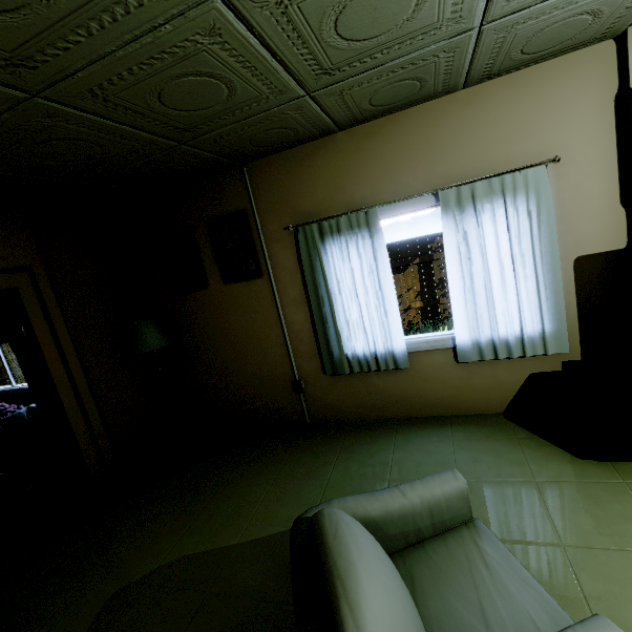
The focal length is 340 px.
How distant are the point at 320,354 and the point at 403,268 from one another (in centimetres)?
486

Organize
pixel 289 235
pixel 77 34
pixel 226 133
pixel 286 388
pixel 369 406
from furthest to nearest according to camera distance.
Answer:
pixel 286 388 → pixel 369 406 → pixel 289 235 → pixel 226 133 → pixel 77 34

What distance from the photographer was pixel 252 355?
3823 millimetres

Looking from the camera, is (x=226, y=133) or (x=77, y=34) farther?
(x=226, y=133)

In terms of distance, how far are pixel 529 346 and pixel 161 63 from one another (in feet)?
10.5

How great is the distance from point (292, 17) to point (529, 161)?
2.14 m

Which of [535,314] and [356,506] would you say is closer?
[356,506]

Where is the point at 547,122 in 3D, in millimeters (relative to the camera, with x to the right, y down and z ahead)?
(1750, -1464, 2480)

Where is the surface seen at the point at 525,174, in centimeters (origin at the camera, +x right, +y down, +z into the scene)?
(163, -110, 256)

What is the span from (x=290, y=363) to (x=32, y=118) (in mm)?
2764

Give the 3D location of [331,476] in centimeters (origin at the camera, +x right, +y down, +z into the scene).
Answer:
(13, 134, 284)

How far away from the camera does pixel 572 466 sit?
7.69 ft

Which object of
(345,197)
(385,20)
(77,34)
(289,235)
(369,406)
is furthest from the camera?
(369,406)

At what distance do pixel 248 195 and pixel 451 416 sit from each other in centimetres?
296

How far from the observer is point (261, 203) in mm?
3328

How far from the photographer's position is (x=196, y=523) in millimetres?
2677

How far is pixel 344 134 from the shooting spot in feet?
9.63

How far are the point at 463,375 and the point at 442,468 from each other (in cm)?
92

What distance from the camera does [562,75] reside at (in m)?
2.38

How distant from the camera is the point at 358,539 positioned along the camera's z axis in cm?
116

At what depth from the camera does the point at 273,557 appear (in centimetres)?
221

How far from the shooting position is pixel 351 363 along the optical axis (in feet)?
11.2

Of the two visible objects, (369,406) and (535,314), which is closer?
(535,314)
